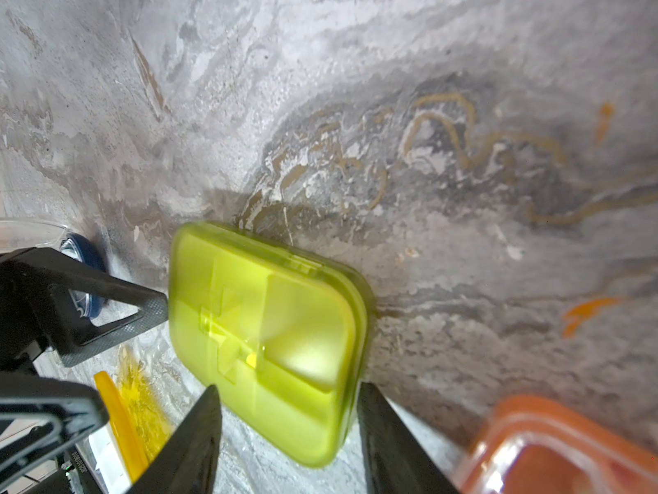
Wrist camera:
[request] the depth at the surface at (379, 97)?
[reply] 9.0 cm
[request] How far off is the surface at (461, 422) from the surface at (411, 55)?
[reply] 10.6 cm
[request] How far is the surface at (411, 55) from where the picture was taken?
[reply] 8.4 cm
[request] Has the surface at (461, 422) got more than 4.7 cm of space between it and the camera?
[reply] Yes
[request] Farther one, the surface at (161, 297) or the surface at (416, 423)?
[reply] The surface at (161, 297)
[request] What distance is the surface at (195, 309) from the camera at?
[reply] 11.9 cm
